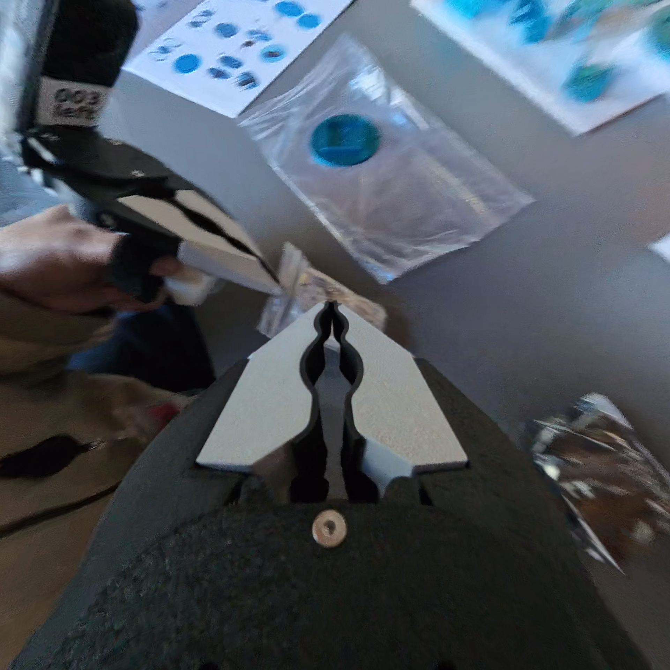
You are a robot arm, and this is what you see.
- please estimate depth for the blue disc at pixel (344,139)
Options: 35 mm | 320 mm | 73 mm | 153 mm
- 320 mm
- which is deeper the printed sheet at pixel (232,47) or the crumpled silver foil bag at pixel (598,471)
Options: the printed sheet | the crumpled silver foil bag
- the printed sheet
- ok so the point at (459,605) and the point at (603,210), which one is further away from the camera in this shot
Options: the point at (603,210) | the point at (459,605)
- the point at (603,210)
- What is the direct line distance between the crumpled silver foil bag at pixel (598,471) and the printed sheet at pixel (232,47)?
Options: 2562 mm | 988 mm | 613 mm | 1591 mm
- 613 mm
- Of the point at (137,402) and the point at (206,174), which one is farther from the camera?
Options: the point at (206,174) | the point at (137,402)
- the point at (206,174)
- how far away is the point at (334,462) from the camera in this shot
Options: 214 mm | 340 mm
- 214 mm
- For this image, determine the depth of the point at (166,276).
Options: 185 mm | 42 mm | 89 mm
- 185 mm
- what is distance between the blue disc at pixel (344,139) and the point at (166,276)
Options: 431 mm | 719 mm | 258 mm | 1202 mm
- 258 mm
